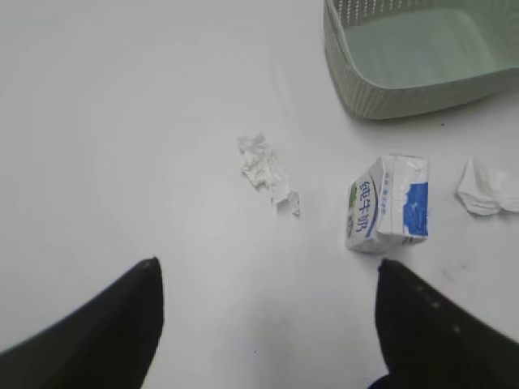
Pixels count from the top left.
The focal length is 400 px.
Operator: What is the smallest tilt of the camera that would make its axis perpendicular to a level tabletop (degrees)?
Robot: 15°
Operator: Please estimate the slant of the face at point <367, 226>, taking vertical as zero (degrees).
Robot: 4°
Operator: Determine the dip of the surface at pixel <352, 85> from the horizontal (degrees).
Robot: 81°
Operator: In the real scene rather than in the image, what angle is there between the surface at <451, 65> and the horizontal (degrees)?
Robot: 0°
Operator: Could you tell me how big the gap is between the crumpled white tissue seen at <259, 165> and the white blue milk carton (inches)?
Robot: 1.8 inches
